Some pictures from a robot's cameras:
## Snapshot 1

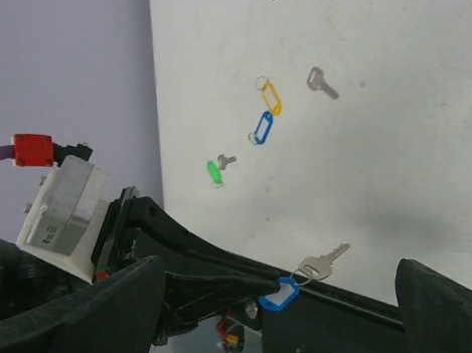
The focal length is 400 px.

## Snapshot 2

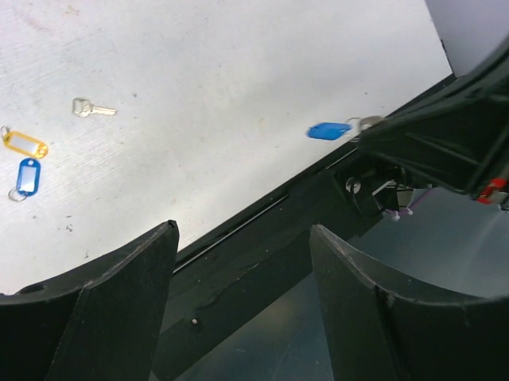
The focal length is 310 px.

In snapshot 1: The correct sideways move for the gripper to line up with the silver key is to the right.
